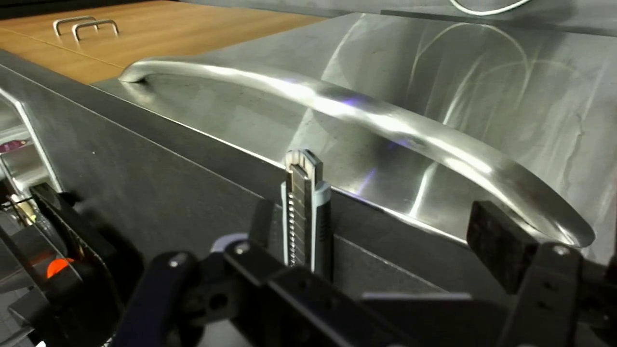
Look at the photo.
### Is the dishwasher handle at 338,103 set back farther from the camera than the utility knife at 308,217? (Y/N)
Y.

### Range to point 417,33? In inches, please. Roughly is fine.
30 in.

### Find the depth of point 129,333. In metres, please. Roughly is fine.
0.08 m.

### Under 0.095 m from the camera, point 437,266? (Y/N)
N.

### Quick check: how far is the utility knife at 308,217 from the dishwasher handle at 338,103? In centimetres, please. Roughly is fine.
11 cm.

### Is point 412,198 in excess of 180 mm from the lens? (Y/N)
Y.

